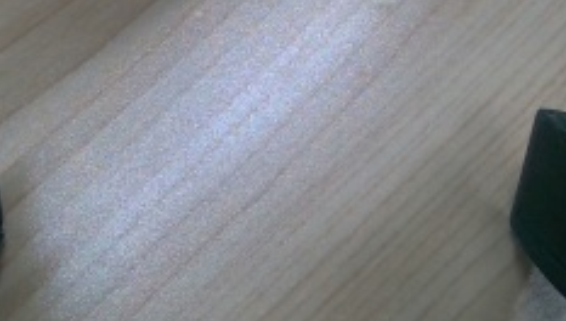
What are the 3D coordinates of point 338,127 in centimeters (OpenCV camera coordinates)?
(1.1, -0.7, 10.7)

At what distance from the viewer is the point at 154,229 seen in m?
0.10

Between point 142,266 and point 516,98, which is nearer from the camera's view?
point 142,266

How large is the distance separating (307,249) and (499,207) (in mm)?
38

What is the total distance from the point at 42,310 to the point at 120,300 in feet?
0.04

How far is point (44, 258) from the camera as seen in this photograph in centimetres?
9.1

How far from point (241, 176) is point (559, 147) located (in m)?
0.05

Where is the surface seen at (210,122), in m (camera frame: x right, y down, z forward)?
(-0.015, -0.008, 0.104)

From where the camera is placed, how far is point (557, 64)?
0.390 feet

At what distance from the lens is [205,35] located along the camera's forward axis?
11.1 centimetres

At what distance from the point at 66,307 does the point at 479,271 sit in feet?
0.24

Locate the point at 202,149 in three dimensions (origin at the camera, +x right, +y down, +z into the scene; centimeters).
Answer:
(-1.6, -0.2, 10.2)

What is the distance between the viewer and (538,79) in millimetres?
117

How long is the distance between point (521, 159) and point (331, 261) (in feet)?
0.14

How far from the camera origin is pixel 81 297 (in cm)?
9.0

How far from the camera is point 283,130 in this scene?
10.6cm

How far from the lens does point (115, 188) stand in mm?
97

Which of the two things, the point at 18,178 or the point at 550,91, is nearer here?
the point at 18,178

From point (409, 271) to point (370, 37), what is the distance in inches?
1.94

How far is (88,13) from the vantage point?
10.9 centimetres
